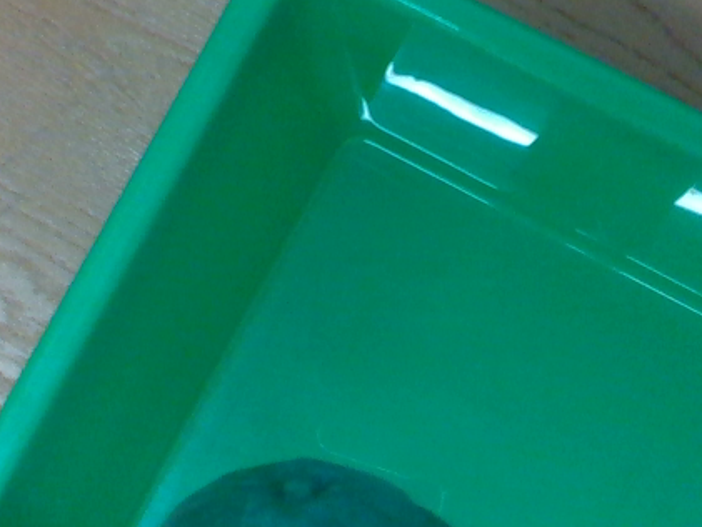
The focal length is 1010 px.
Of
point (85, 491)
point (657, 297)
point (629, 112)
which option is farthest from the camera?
point (657, 297)

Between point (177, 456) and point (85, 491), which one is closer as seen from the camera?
point (85, 491)

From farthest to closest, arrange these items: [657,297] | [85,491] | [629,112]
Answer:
[657,297], [85,491], [629,112]

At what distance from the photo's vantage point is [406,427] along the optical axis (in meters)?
0.393

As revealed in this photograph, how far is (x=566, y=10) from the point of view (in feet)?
1.293

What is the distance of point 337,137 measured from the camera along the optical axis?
15.22 inches

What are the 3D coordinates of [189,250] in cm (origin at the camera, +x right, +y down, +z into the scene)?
(-4.9, -0.4, 30.7)

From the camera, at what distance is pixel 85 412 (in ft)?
0.983

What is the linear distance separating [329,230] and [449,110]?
82 mm

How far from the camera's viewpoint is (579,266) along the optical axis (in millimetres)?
390

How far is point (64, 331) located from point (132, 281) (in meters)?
0.023

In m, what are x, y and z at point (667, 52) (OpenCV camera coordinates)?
(0.121, -0.081, 0.392)

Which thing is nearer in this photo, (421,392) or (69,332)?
(69,332)

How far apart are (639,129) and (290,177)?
0.441ft

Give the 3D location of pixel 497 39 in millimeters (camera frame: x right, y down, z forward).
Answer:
(38, -59, 266)

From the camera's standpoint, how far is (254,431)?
39.5 cm

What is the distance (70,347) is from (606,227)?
0.649ft

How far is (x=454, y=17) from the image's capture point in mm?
266

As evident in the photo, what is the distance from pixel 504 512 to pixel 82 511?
15.5 cm

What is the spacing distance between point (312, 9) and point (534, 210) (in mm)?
143

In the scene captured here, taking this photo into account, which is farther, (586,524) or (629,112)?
(586,524)

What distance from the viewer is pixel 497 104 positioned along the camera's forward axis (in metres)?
0.304

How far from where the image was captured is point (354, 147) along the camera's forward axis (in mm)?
394
